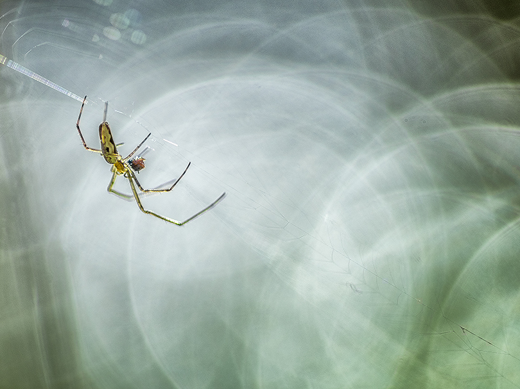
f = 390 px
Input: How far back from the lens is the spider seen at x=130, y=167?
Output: 4.9 centimetres
